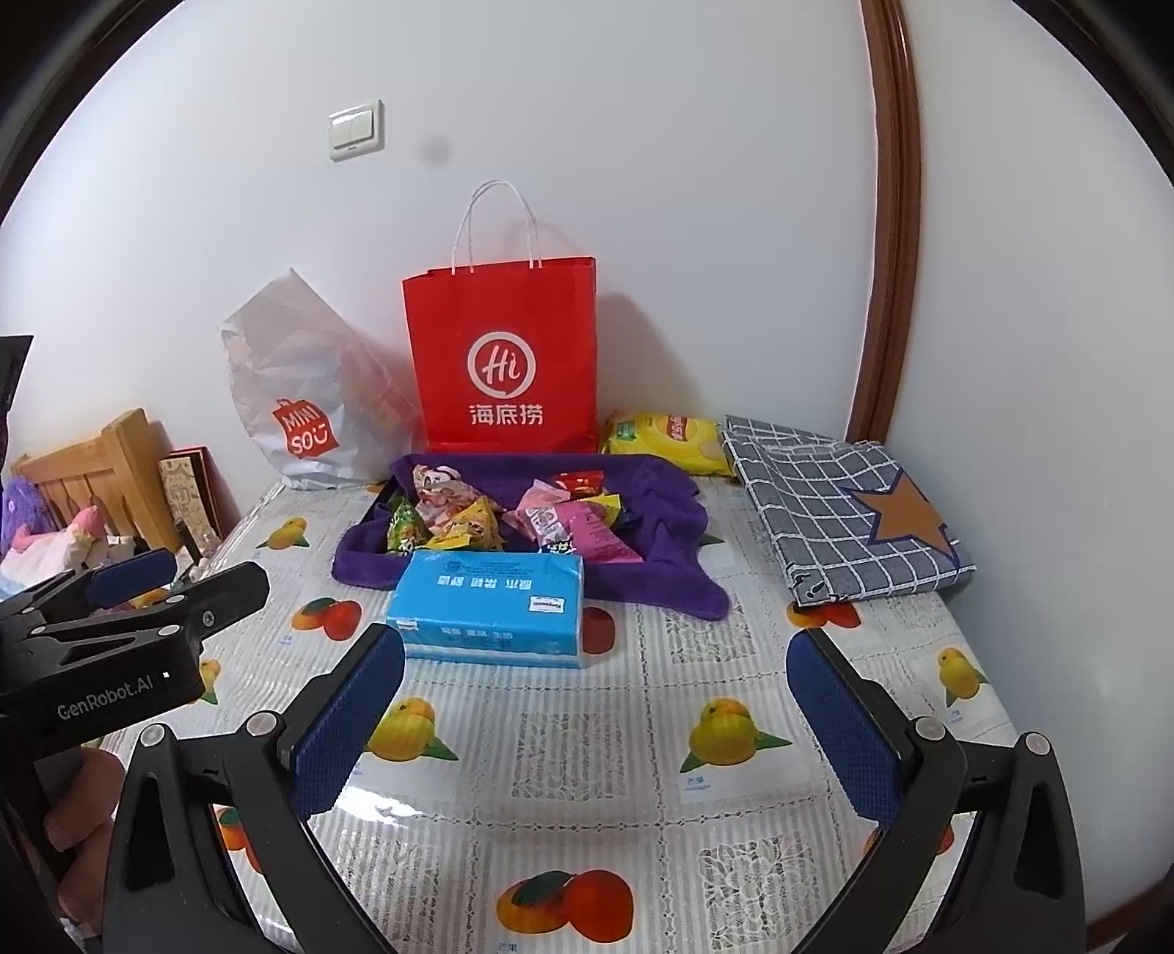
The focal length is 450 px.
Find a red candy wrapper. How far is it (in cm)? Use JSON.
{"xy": [577, 481], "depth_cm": 49.7}
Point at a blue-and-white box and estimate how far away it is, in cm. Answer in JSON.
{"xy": [458, 604], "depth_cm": 33.2}
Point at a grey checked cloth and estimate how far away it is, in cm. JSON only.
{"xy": [800, 478], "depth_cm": 55.8}
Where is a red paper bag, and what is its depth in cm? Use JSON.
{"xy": [503, 336], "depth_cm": 49.3}
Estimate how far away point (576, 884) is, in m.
0.203
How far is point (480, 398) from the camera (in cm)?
53.9
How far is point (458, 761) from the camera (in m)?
0.274
